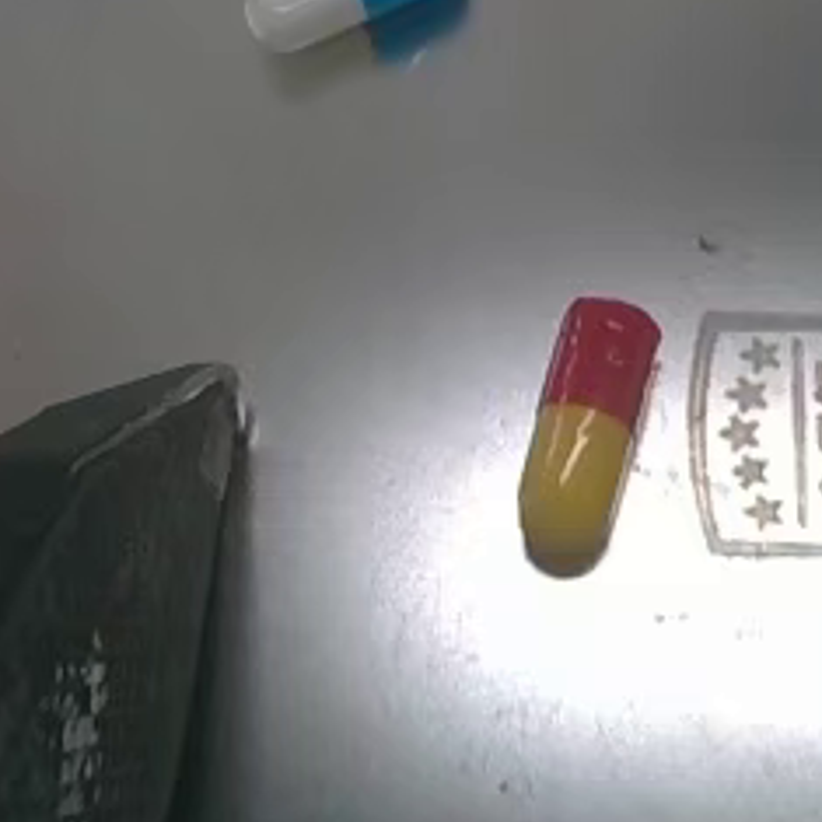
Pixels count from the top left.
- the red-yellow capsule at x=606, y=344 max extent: 0.8 inches.
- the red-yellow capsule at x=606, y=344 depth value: 4.0 inches.
